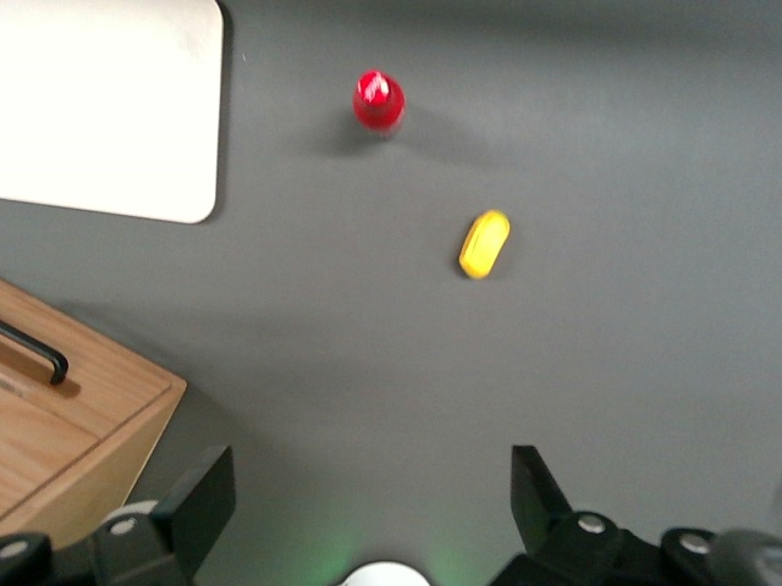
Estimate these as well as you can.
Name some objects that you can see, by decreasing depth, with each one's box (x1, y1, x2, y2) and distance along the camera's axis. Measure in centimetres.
white tray: [0, 0, 222, 223], 56.0 cm
yellow plastic object: [459, 210, 511, 280], 54.5 cm
wooden box: [0, 281, 186, 547], 44.0 cm
red bottle: [353, 70, 406, 137], 38.6 cm

